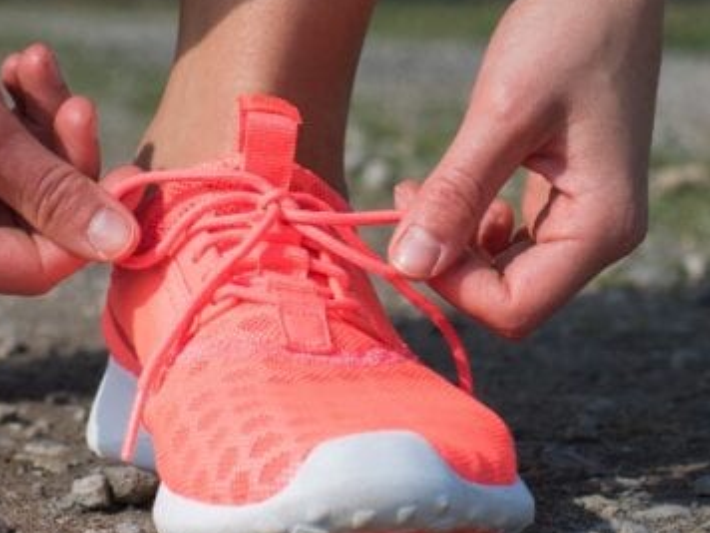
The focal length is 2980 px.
the white rubber sole near 324,498 camera depth ... 30.5 in
the shoelace bow near 240,258 camera range ... 34.0 in
the running shoe near 288,376 z-depth ... 32.7 in
